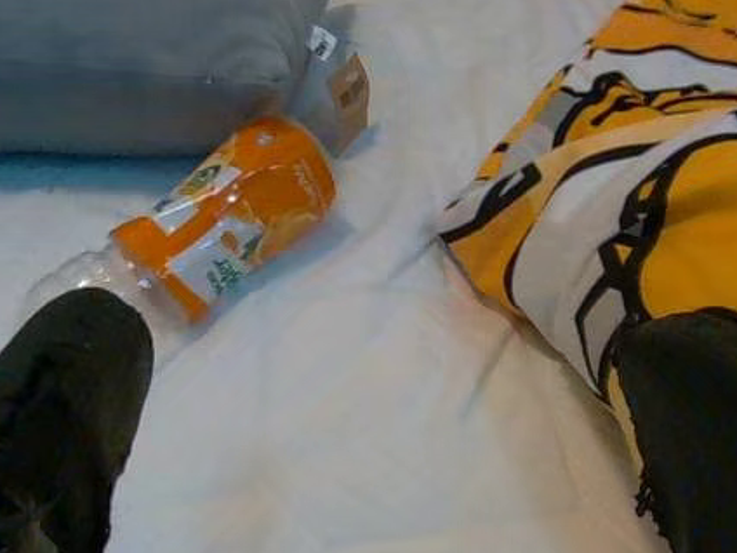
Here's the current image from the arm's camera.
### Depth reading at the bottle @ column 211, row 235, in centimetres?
30.1cm.

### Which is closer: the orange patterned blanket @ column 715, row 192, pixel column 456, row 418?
The orange patterned blanket @ column 715, row 192.

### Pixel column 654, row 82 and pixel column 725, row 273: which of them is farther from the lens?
Pixel column 654, row 82.

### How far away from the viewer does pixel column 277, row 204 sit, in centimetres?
31.6cm.

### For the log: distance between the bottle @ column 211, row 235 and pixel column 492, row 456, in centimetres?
14.6cm.

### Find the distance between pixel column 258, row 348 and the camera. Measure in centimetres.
30.0cm.

